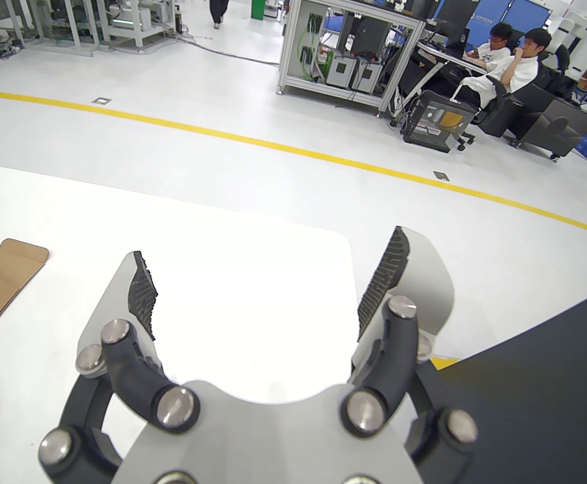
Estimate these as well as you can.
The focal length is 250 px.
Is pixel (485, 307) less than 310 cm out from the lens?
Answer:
Yes
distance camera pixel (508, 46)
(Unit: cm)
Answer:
256 cm
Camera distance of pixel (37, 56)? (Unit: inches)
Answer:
94 in
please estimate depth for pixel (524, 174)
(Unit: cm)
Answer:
262 cm
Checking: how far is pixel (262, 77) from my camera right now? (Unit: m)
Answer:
2.89 m
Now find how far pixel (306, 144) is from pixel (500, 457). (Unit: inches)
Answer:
78 in
